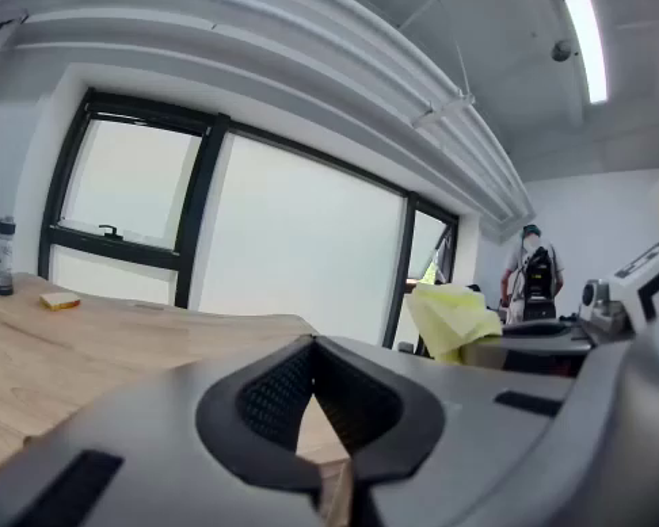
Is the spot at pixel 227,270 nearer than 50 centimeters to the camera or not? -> No.
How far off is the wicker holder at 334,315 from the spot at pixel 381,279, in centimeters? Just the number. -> Not in this picture.
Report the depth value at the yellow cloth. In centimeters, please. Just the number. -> 16.2
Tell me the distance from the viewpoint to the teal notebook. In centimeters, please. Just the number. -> Not in the image.
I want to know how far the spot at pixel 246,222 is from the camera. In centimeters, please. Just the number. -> 118.6
